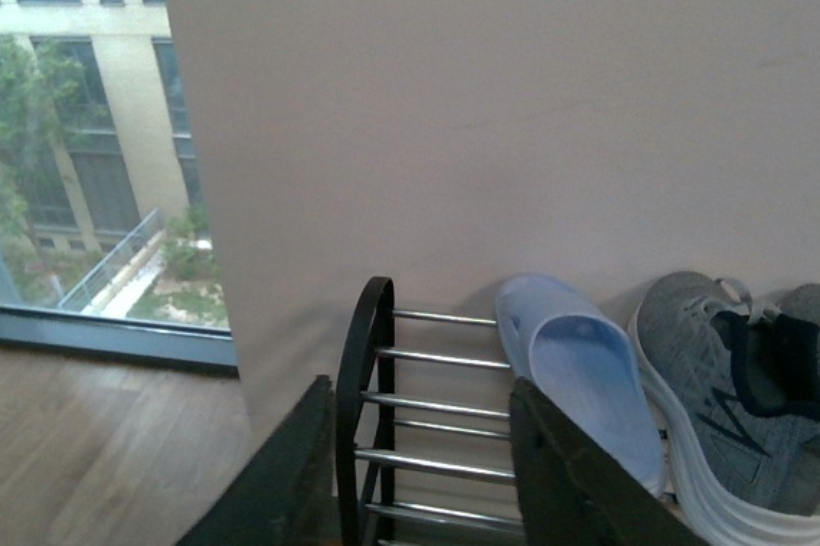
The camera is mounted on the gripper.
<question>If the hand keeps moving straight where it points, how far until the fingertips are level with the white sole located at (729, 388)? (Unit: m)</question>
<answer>0.197 metres</answer>
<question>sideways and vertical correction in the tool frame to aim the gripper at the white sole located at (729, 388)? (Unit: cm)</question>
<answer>right: 21.5 centimetres and down: 17.8 centimetres</answer>
